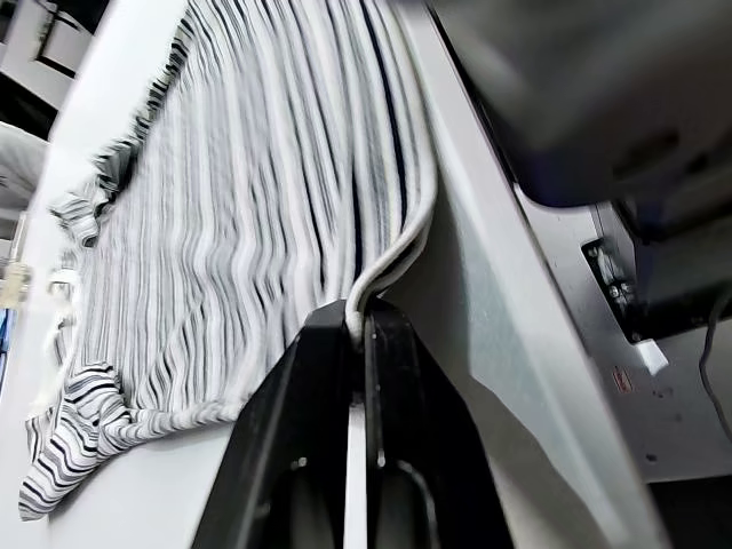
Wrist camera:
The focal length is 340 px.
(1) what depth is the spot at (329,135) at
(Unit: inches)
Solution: 5.8
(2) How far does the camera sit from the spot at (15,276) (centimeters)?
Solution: 56.5
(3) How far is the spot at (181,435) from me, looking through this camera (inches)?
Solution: 7.2
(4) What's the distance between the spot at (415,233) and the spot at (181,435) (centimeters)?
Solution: 16.6
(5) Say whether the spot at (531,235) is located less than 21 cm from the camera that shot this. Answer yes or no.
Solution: yes
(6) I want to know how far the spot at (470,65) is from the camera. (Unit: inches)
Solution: 4.9
